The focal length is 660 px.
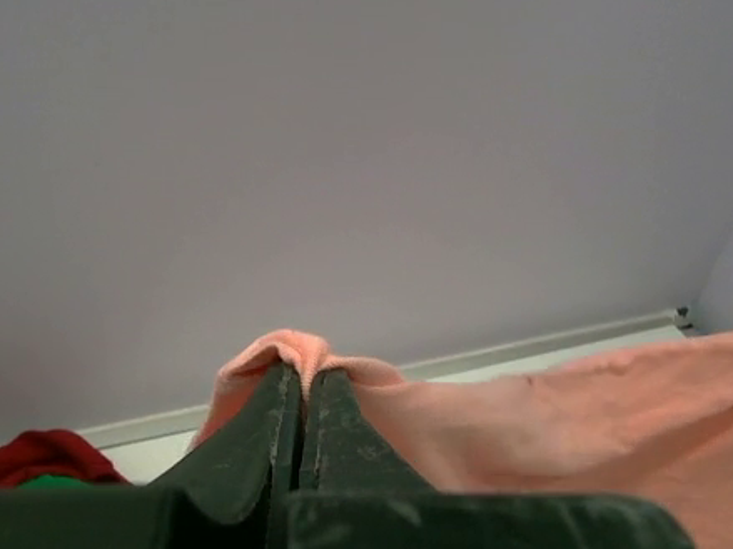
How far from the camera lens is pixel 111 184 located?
1.967 feet

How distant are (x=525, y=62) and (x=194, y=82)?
0.327 metres

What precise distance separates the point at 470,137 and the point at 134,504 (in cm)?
70.0

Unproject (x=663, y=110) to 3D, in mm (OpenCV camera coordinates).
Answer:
(343, -188, 773)

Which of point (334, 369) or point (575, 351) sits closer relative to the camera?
point (334, 369)

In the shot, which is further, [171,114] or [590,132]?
[590,132]

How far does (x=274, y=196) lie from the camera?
2.195 ft

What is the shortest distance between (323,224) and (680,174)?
1.561ft

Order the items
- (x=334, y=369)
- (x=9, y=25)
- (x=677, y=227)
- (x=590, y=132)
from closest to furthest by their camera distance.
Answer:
(x=334, y=369) → (x=9, y=25) → (x=590, y=132) → (x=677, y=227)

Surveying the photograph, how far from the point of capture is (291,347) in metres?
0.135

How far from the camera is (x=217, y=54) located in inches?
21.94

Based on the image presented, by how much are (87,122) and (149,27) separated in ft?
0.326

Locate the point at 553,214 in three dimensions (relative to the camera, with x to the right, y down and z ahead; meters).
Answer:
(0.231, -0.074, 0.824)

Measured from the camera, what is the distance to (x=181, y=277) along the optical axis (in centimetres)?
69.5

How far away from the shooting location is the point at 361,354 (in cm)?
88.1

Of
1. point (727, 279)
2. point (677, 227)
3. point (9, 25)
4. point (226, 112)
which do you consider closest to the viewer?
point (9, 25)

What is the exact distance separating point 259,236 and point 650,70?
46.1 centimetres

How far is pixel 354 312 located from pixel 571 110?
34.2 centimetres

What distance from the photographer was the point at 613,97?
2.415 feet

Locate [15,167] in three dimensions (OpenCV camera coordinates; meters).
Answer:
(-0.306, -0.093, 0.558)

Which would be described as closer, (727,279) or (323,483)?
(323,483)

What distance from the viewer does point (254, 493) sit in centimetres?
7.3

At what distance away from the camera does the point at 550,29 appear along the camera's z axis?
0.652 m
